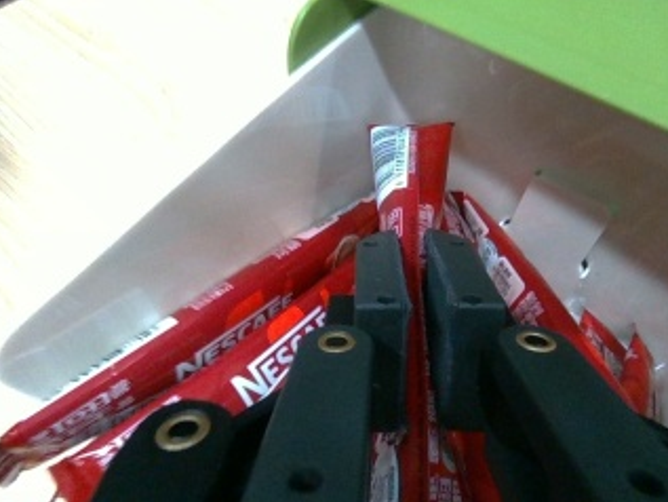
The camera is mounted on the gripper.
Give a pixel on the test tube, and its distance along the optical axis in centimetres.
This photo doesn't show any test tube.
